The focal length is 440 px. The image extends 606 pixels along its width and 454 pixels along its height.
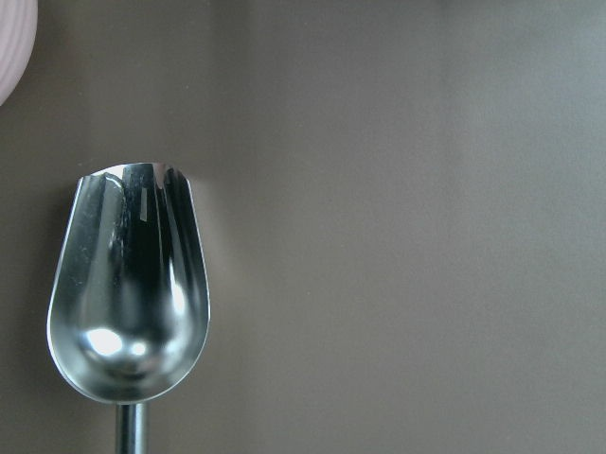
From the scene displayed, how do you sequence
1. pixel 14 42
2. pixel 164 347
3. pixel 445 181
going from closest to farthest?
pixel 14 42, pixel 164 347, pixel 445 181

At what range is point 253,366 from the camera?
0.303 metres

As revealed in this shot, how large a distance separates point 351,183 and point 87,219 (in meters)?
0.171

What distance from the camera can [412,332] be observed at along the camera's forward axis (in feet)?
0.988

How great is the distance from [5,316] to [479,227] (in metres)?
0.330

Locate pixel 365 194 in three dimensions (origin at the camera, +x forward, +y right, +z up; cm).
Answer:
(29.6, 4.2, 2.1)

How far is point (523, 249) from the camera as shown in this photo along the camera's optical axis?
0.298m

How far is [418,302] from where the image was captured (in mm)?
300

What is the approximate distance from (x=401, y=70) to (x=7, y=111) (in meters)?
0.265

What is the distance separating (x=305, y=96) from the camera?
0.958ft

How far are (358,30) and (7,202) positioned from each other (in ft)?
0.863

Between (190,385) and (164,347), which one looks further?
(190,385)

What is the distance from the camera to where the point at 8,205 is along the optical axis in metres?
0.296

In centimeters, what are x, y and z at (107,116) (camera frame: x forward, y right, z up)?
(29.3, -13.2, 7.3)

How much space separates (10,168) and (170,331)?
156 mm

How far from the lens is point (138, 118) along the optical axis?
11.52 inches

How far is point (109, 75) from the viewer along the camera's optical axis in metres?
0.291

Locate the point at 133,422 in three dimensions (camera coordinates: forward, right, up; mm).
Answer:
(264, -103, -119)

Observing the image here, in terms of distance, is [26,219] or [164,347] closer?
[164,347]

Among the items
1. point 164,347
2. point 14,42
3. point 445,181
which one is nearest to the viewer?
point 14,42

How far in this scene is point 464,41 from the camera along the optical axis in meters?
0.290

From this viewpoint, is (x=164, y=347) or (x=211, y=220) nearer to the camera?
(x=164, y=347)

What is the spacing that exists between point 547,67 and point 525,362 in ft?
0.659
